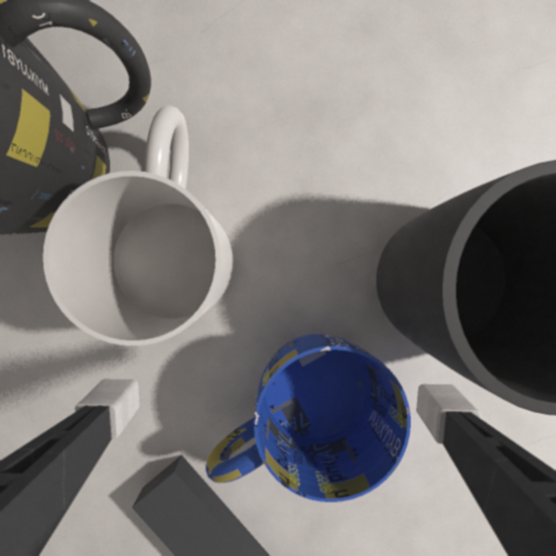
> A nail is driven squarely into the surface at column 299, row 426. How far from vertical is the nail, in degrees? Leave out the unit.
0
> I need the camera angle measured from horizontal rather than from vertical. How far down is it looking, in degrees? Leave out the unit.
87
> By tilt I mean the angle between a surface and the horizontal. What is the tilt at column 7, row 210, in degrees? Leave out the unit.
87
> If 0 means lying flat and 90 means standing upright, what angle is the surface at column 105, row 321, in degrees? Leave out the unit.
90
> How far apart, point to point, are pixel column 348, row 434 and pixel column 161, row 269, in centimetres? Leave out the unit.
14.8
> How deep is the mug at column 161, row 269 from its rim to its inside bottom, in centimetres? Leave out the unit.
7.0
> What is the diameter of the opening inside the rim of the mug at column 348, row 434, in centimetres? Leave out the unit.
7.0
